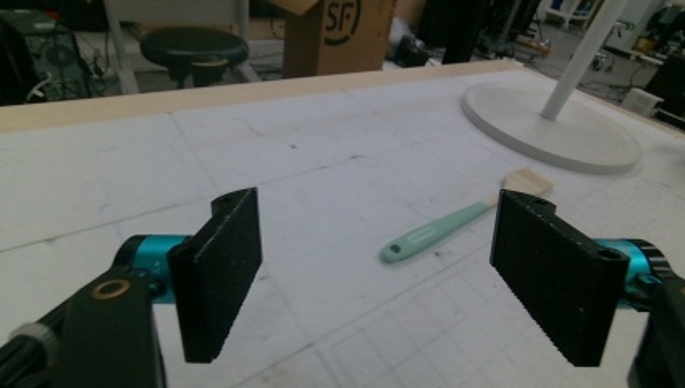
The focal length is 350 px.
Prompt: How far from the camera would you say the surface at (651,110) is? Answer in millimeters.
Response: ~2479 mm

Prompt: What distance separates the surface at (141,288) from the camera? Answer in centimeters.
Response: ~6.3 cm

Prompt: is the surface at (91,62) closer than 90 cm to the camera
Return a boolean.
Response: false

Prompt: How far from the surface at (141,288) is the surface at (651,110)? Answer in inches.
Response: ~132.3 in

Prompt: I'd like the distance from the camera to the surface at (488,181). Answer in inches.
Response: ~12.6 in

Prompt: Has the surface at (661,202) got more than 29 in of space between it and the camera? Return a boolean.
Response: false

